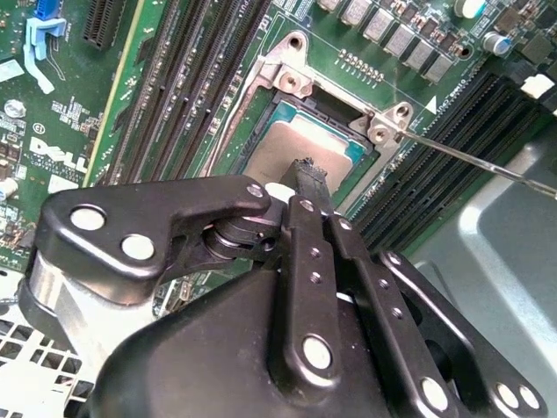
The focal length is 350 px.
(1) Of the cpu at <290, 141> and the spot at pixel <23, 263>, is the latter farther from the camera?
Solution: Yep
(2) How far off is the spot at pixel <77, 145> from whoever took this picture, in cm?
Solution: 16.0
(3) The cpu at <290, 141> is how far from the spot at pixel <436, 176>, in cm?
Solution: 7.6
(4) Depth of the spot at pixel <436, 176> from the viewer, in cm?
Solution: 17.1
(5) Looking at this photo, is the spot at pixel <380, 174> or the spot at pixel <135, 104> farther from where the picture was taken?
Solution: spot at pixel <380, 174>
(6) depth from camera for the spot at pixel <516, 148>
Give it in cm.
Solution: 16.7
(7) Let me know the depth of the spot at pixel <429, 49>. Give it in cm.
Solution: 13.3
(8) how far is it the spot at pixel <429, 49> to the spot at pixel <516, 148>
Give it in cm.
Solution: 7.4
